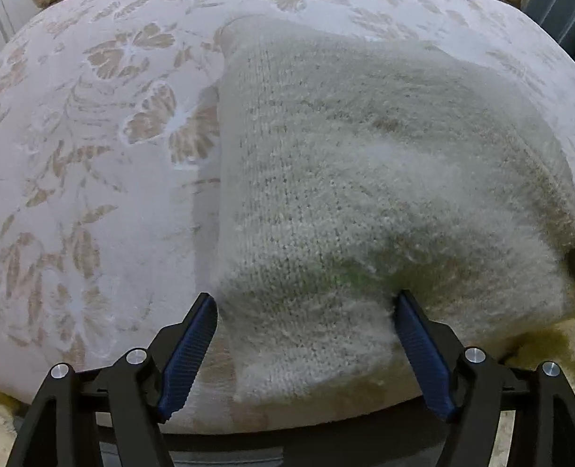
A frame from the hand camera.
Tell me the distance from the viewpoint to point (x=281, y=326). (Unit: inches) Roughly is fine.
Answer: 4 in
Compute the depth of point (x=322, y=208) in camera coordinates. (Unit: inches) Roughly is fine.
Answer: 4 in
Relative to the camera, is point (x=111, y=309) nearer than point (x=119, y=195)? True or false?
Answer: true
How far does point (x=207, y=404) lie from the point of view of this shot, in inches? Roughly is fine.
Answer: 6 in
If you measured straight from point (x=111, y=309) to point (x=119, y=195) with a ruler, what would you get, in inches? Roughly is fine.
Answer: 3 in
How far is point (x=518, y=223) from where the picture was taken, in inches? Roughly is fine.
Answer: 5 in
distance camera point (x=300, y=271)
(Unit: inches) Roughly is fine.
Answer: 4 in
Could you tell me how far apart point (x=518, y=223) and point (x=207, y=404) really are, in inches? Roughly is fine.
Answer: 8 in
